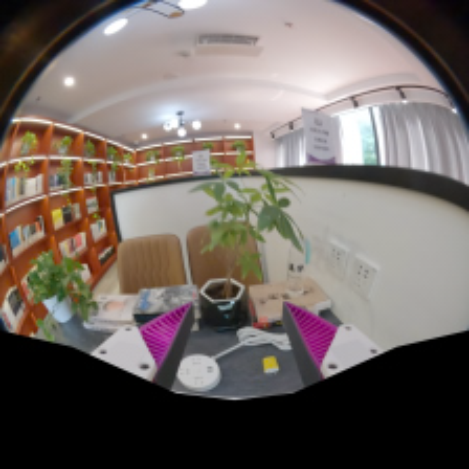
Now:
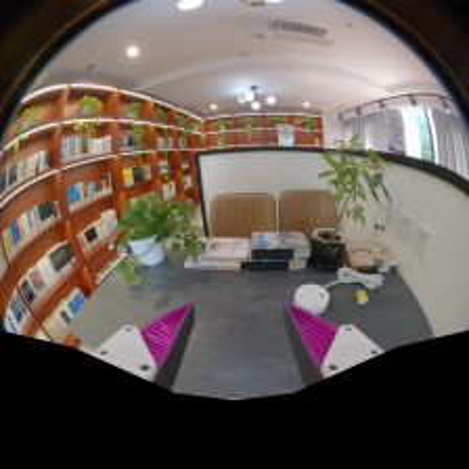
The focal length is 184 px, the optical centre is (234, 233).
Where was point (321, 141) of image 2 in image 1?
[252, 162]
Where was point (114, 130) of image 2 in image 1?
[45, 169]
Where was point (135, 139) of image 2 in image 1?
[63, 177]
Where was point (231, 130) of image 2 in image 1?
[161, 160]
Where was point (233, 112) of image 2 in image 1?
[162, 140]
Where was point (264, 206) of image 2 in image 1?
[170, 249]
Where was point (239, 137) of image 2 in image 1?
[169, 166]
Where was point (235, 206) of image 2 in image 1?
[140, 251]
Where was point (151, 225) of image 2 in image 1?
[47, 286]
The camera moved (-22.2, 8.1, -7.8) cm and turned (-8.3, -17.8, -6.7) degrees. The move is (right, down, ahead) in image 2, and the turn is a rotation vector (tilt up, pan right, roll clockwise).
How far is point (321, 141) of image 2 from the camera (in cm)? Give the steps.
Same point in image 1: (252, 162)
Lens distortion: too large to triangulate
Depth by eye ≈ 406.4 cm
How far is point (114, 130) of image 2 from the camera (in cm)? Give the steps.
Same point in image 1: (45, 169)
Lens distortion: too large to triangulate
Depth by eye ≈ 148.4 cm
